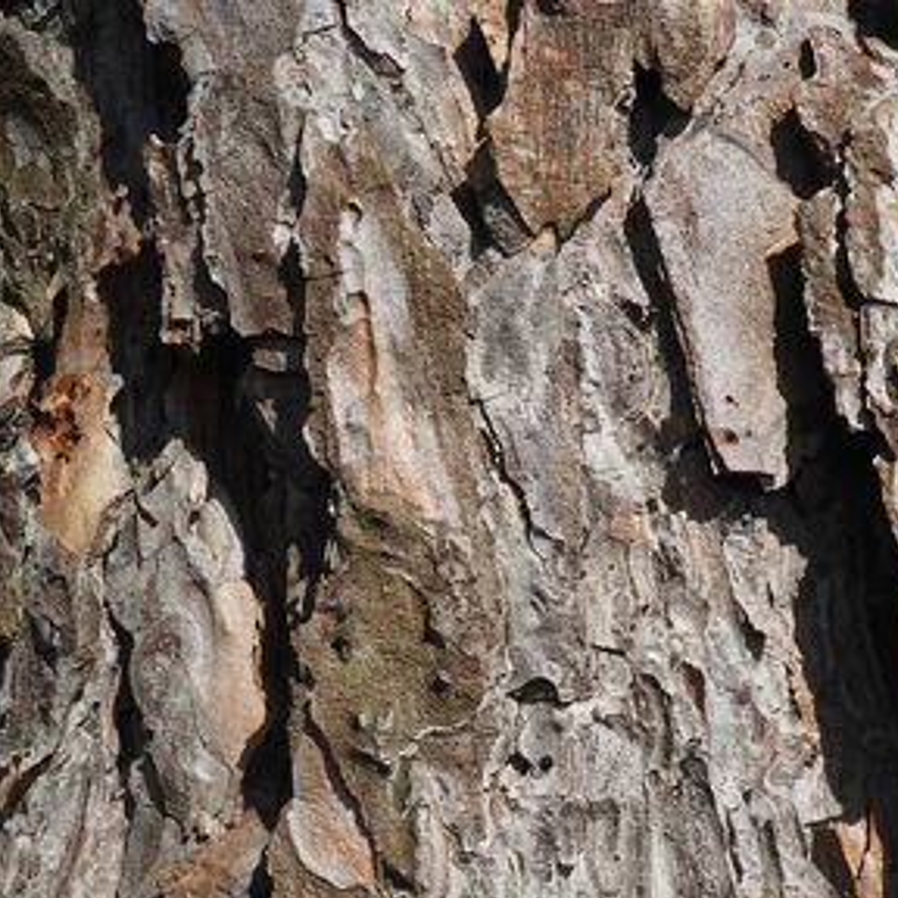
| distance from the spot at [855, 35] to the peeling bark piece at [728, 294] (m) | 0.07 |
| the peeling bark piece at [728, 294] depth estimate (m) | 0.69 |
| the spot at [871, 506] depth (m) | 0.70 |
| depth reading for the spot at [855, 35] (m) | 0.71 |
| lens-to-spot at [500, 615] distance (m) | 0.69 |
